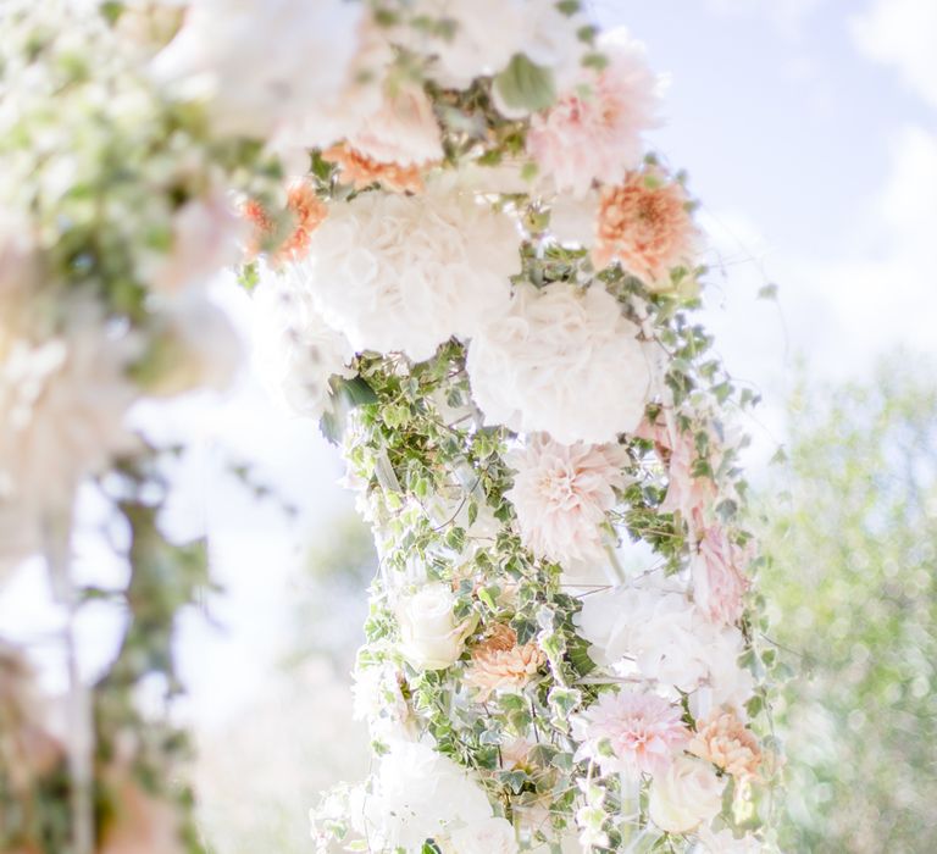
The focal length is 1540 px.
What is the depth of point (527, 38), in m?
1.043
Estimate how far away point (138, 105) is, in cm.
90.1
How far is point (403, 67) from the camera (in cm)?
100.8
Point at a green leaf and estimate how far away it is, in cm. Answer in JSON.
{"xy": [526, 84], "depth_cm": 104.5}
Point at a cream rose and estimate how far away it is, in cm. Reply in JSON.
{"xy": [431, 627], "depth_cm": 136.8}
